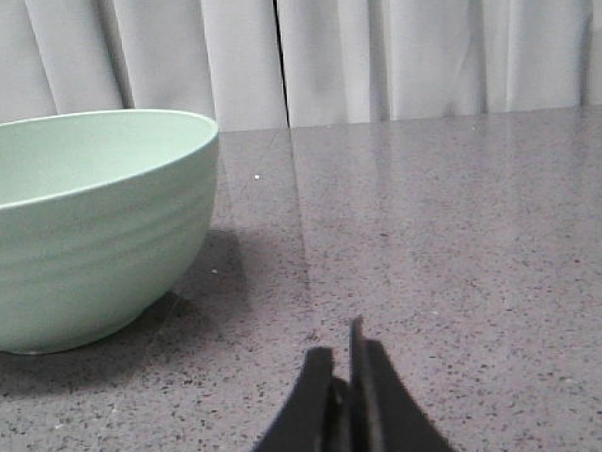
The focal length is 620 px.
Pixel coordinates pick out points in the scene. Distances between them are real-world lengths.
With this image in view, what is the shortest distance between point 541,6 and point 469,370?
542 mm

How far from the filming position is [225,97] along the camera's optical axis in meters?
0.771

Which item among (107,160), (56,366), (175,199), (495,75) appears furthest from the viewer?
(495,75)

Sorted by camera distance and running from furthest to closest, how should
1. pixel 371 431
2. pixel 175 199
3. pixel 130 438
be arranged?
pixel 175 199
pixel 130 438
pixel 371 431

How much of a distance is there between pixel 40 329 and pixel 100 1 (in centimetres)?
57.1

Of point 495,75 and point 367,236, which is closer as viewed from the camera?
point 367,236

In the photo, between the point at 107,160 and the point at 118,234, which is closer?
the point at 118,234

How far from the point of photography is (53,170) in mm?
427

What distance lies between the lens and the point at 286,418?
0.087 metres

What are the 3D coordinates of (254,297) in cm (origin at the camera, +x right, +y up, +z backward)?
(-2.7, -4.1, -36.4)

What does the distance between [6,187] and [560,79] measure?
1.937ft

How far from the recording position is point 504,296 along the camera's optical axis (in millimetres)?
335

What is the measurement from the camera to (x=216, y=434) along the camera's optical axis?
0.258 m

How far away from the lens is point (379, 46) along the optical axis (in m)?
0.732

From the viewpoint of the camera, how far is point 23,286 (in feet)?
0.872

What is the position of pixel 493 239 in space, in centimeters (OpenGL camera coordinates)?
(12.6, -0.9, -40.4)

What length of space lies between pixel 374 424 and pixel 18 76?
2.653 ft

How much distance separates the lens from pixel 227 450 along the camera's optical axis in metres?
0.249

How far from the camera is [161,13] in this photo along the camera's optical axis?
0.743 metres

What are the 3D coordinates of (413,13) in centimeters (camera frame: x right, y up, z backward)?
(12.7, 23.9, -69.9)

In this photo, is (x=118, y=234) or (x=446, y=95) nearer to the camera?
(x=118, y=234)

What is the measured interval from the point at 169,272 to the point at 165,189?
1.95 inches

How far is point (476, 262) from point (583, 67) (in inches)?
17.77
